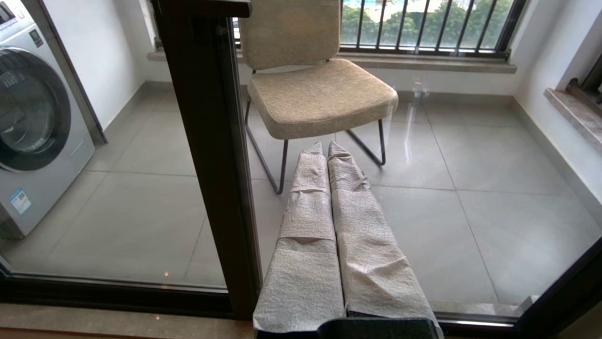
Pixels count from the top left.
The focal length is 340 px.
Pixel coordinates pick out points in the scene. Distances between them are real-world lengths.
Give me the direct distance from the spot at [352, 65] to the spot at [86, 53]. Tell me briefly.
Straight line: 4.1 ft.
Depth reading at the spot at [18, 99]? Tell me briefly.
Close to 4.0 ft.
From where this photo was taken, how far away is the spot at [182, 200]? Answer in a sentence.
I'd say 4.9 ft.
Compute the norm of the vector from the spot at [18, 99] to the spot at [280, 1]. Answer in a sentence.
The distance is about 3.6 ft.
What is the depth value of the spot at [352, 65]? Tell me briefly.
Somewhere near 5.4 ft.
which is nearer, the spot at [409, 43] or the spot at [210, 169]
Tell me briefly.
Going with the spot at [210, 169].
